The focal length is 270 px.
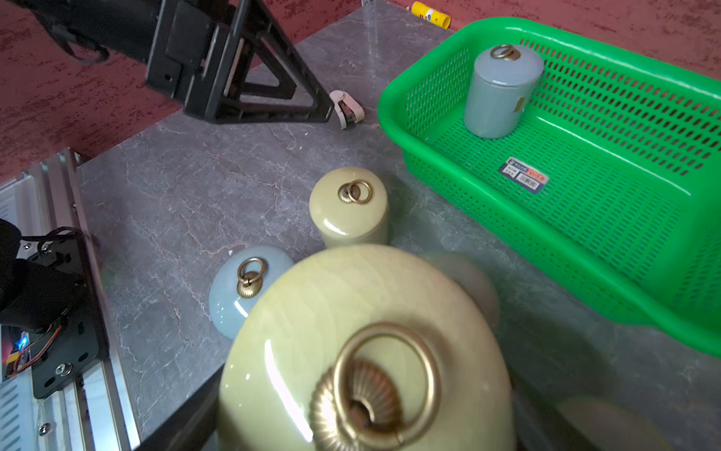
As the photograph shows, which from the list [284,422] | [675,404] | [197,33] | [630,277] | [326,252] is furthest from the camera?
[630,277]

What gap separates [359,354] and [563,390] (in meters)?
0.29

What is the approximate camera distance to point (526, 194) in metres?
0.34

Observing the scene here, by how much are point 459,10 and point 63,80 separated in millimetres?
730

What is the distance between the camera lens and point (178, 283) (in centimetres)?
34.0

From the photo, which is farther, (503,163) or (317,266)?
(503,163)

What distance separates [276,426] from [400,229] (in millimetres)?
291

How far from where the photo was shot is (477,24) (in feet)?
1.19

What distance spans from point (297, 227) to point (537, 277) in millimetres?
293

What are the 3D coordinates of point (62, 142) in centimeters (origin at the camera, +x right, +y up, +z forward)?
(-55.0, 14.2, 48.3)

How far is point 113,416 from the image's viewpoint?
11.02 inches

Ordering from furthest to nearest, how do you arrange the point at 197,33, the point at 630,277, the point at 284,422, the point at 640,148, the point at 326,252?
the point at 640,148 > the point at 630,277 > the point at 197,33 > the point at 326,252 > the point at 284,422

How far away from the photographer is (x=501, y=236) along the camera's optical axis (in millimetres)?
304

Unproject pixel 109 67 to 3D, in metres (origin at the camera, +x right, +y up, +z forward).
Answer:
(-0.442, 0.259, 0.458)

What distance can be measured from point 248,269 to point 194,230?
0.650ft

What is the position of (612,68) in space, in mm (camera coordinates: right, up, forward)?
(298, 173, 308)

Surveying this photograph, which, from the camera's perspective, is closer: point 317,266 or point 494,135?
point 317,266

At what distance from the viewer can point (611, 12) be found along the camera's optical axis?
1.203ft

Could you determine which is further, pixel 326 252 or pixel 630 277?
pixel 630 277

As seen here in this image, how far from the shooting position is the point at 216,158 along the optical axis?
0.43 m

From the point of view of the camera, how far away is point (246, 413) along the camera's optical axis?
6.6 cm

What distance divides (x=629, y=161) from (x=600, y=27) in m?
0.20

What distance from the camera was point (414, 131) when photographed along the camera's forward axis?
38.0 cm
